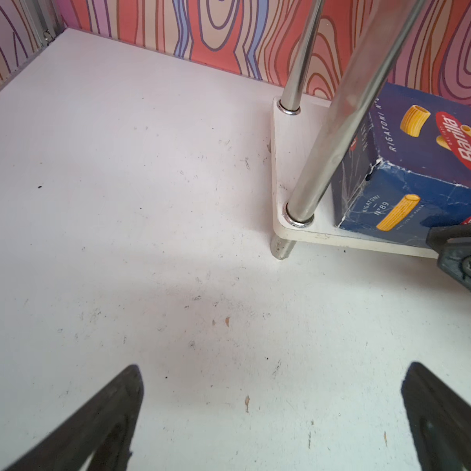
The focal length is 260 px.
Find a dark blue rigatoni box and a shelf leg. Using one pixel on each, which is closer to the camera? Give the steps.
Dark blue rigatoni box: at (439, 164), depth: about 20.8 cm
Shelf leg: at (395, 15), depth: about 11.9 cm
Compare the depths: 11.9 < 20.8
Answer: shelf leg
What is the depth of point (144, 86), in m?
0.391
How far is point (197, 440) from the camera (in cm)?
19.3
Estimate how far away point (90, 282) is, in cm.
23.2
